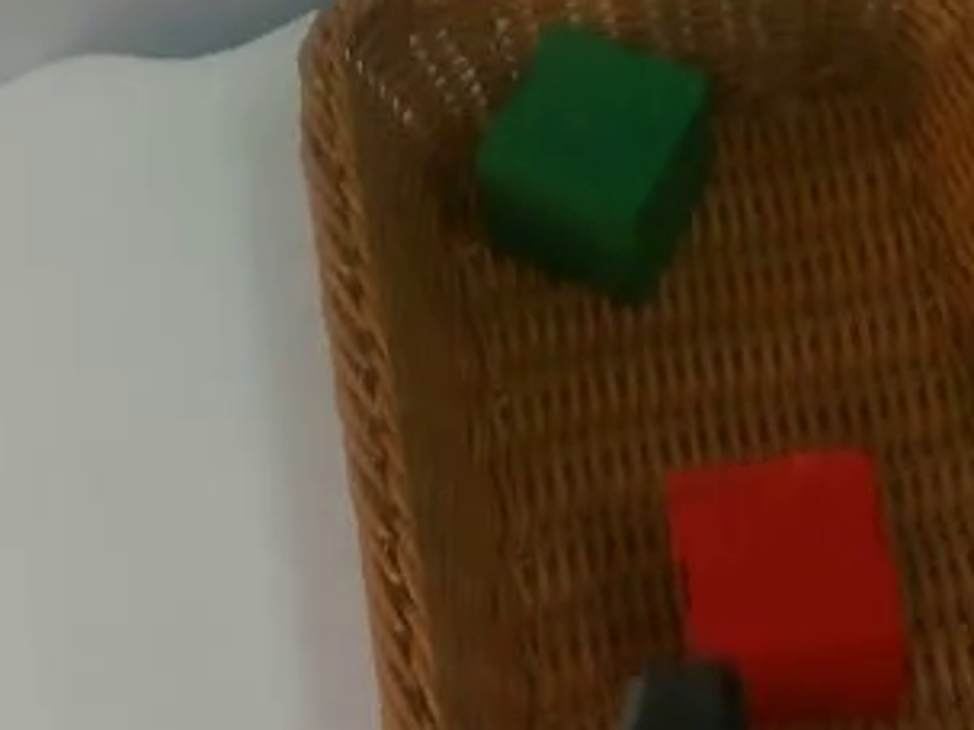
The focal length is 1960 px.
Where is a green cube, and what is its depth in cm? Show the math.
Pixel: (594, 164)
Edges: (553, 270), (635, 51)
Apparent span = √((635 − 553)² + (270 − 51)²) = 234 px
Real span ≈ 6.5 cm
Distance from the camera = focal length × real span / apparent span = 1960 × 6.5 / 234 = 54.4 cm
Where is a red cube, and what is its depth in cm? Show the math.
Pixel: (792, 590)
Edges: (772, 463), (807, 714)
Apparent span = √((807 − 772)² + (714 − 463)²) = 253 px
Real span ≈ 6.0 cm
Distance from the camera = focal length × real span / apparent span = 1960 × 6.0 / 253 = 46.5 cm
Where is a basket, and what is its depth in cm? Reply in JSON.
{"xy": [898, 286], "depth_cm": 54.8}
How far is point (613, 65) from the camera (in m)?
0.53
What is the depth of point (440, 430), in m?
0.50
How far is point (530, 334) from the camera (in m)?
0.55
